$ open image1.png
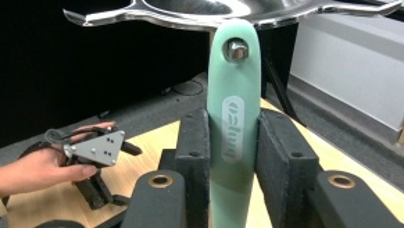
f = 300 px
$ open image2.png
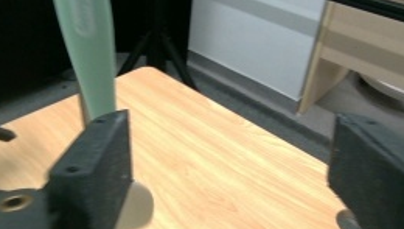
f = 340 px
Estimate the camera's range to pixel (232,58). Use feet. Roughly 6.1ft.
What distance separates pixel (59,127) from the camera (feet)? Roughly 2.0ft.
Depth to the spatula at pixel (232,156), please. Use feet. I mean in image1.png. Roughly 0.4ft.
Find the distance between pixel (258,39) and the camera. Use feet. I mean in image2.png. Roughly 5.5ft.
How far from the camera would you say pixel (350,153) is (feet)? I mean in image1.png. Roughly 4.8ft.
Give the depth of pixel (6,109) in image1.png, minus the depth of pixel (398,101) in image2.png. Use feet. -1.9ft.
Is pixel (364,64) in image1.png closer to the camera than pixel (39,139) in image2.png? No.
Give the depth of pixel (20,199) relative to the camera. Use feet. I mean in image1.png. Roughly 1.8ft.
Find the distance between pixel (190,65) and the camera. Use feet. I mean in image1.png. Roughly 6.1ft.
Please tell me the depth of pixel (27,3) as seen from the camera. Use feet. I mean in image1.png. Roughly 3.7ft.
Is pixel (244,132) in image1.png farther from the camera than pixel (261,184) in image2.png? No.
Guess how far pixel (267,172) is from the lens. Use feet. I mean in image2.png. Roughly 1.8ft.
